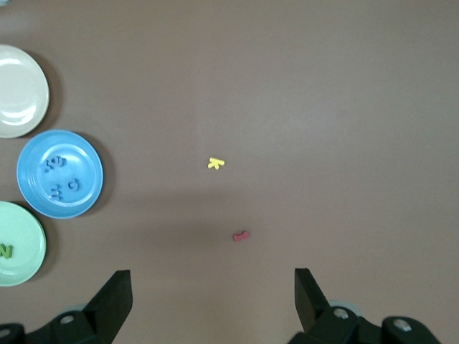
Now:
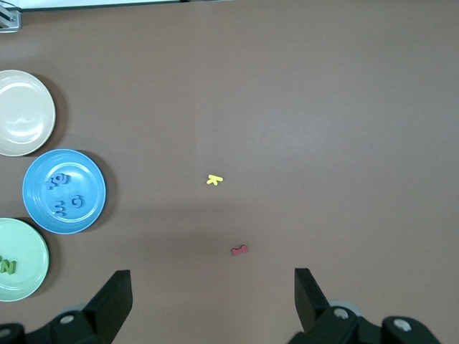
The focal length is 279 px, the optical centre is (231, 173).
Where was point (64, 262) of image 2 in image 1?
[62, 247]
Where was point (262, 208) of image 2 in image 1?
[264, 193]
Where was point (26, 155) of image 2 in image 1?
[19, 137]
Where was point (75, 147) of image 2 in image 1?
[71, 128]
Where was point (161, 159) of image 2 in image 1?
[160, 141]
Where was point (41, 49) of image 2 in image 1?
[33, 24]
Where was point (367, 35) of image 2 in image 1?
[379, 10]
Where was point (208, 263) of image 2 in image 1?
[209, 249]
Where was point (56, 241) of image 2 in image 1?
[52, 225]
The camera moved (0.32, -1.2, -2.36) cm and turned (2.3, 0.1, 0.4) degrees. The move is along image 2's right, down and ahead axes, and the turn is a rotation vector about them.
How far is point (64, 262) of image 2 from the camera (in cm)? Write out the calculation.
Match in image 1: (62, 247)
Lens distortion: small
Without the rotation = (62, 247) rotated by (-2.3, -0.1, -0.4) degrees = (60, 260)
Disparity in x = 60 - 64 = -4 px, too small to triangulate
Depth by eye ≈ 66.8 cm
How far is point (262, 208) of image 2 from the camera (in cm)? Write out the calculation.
Match in image 1: (264, 193)
Lens distortion: small
Without the rotation = (264, 193) rotated by (-2.3, -0.1, -0.4) degrees = (264, 204)
Disparity in y = 204 - 208 = -4 px, too small to triangulate
Depth by eye ≈ 64.2 cm
